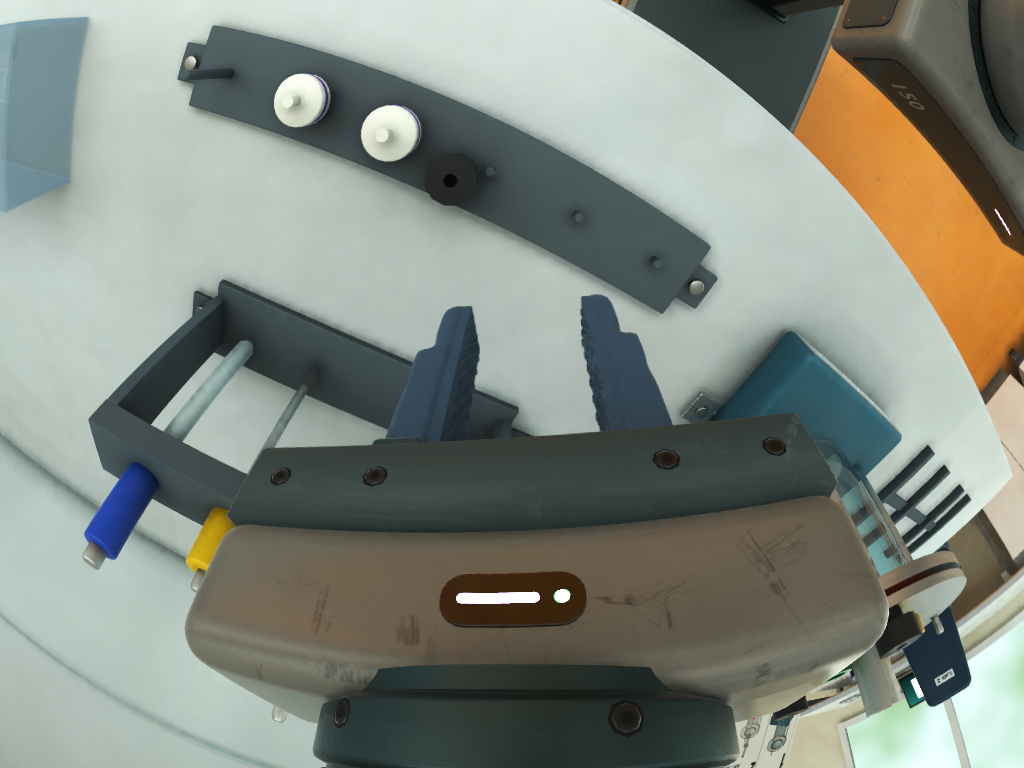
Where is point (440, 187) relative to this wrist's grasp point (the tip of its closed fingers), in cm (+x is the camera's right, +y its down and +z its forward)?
(-3.9, -6.9, 2.7)

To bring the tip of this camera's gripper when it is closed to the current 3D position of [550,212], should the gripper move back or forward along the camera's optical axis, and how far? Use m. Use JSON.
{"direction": "forward", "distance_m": 0.053}

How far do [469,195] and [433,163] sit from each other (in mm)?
23

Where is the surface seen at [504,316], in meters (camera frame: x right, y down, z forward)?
(-0.004, -0.040, 0.258)

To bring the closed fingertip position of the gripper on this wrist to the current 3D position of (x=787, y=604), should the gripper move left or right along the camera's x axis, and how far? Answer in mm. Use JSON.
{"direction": "right", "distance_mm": 30}

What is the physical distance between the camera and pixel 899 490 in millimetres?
360

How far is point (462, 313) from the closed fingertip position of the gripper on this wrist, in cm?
2.5

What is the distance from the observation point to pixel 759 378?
262mm

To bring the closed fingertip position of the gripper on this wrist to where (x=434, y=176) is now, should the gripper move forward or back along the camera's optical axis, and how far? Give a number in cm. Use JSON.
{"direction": "forward", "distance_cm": 2.4}

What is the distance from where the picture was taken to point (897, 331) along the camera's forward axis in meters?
0.247

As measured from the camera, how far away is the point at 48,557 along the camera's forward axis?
0.339 meters

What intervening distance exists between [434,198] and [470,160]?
25 millimetres

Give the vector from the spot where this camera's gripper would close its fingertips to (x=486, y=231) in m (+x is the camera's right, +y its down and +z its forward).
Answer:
(-0.020, -0.060, 0.066)

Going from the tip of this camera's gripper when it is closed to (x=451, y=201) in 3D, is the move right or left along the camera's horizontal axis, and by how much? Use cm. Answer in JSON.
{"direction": "left", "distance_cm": 3.4}

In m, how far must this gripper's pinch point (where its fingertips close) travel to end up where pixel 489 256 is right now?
0.090

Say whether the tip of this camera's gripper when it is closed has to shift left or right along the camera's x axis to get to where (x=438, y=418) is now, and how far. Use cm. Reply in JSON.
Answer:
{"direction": "left", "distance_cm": 2.4}

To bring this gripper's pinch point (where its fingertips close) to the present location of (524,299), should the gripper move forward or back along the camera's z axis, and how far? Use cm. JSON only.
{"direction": "forward", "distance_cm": 8.9}

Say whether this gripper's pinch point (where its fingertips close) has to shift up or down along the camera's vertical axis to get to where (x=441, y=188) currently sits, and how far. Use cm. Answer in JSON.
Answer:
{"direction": "up", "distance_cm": 6.9}

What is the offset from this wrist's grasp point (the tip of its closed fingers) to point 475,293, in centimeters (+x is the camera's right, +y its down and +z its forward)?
(-2.7, -3.0, 8.7)

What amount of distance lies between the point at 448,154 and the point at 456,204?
0.025 m
